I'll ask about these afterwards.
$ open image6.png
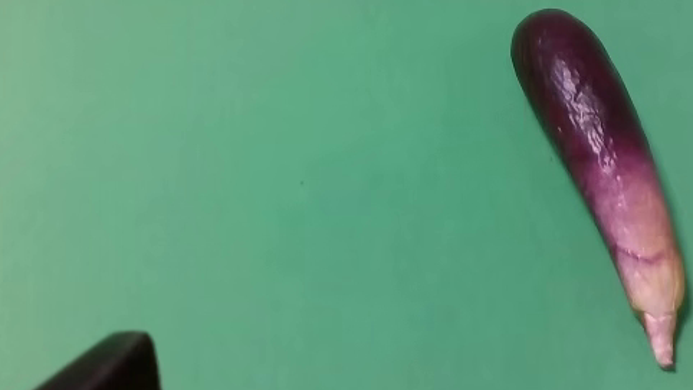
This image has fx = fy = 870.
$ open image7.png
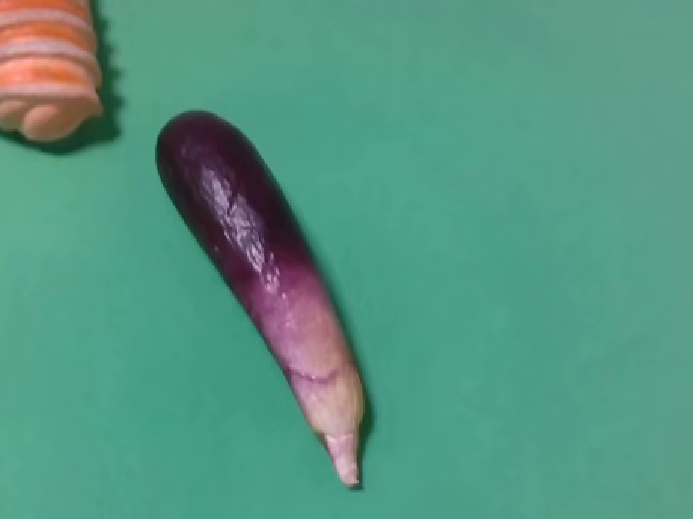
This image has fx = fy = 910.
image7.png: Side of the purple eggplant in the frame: left.
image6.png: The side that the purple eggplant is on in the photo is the right.
